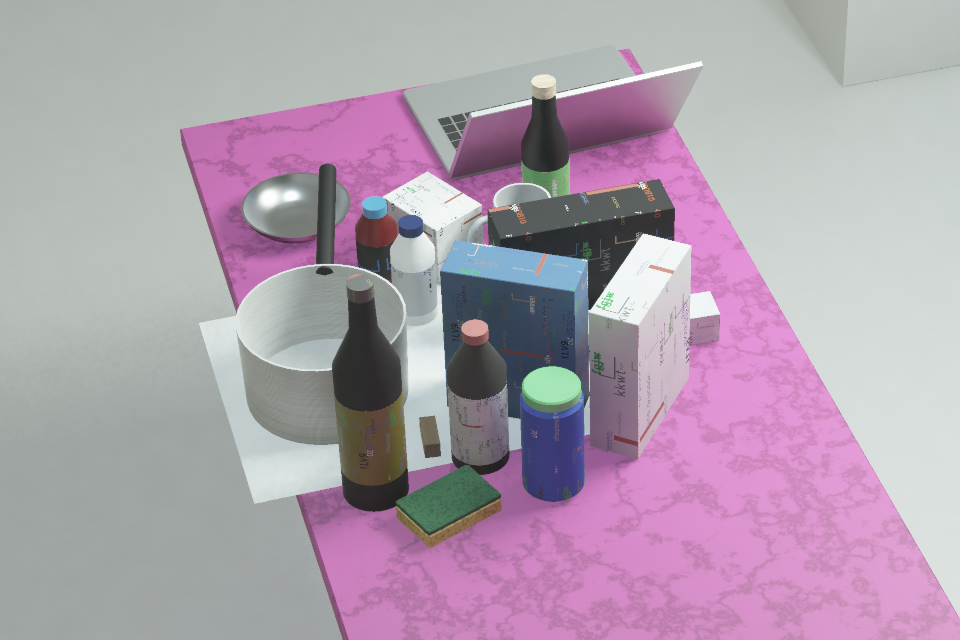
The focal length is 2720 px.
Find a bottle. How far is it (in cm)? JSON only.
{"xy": [415, 271], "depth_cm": 329.2}
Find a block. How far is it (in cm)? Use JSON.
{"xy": [430, 436], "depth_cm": 315.3}
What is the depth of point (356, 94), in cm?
501.5
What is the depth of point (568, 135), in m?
3.55
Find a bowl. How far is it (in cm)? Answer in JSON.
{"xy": [289, 207], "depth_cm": 353.9}
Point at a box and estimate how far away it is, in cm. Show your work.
Location: (519, 310)
Opposite edges: (443, 329), (588, 329)
Size in the image = 588 − 443 = 145 px
Real size ≈ 16.7 cm
Depth = focal length × real size ÷ size in the image = 2720 × 16.7 ÷ 145 = 313.3 cm
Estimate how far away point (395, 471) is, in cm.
306.2
